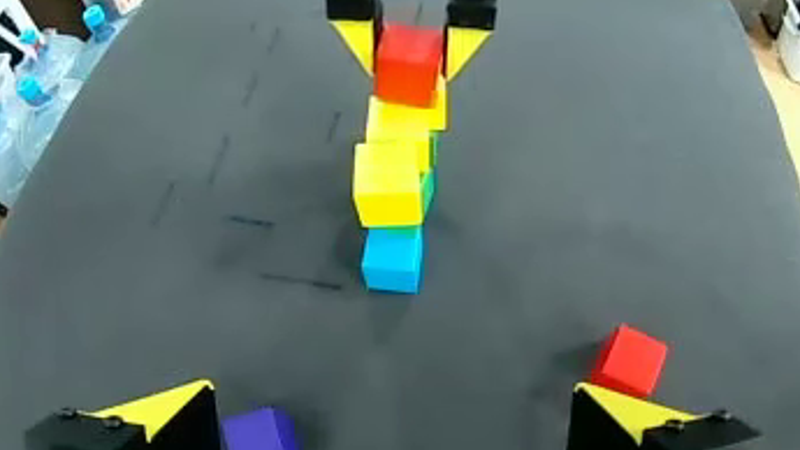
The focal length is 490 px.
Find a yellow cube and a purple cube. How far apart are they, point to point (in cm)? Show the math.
Yellow cube: pixel (386, 168), depth ≈ 22.6 cm
Purple cube: pixel (258, 434), depth ≈ 22.4 cm
Gap across the image ≈ 14.9 cm
Depth gap = 22.6 − 22.4 = 0.2 cm
Straight-line distance = √(gap across the image² + depth gap²) = √(14.9² + 0.2²) = 14.9 cm
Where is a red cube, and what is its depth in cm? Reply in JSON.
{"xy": [629, 365], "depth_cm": 22.3}
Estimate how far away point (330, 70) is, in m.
0.395
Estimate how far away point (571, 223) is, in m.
0.301
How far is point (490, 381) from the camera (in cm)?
25.6
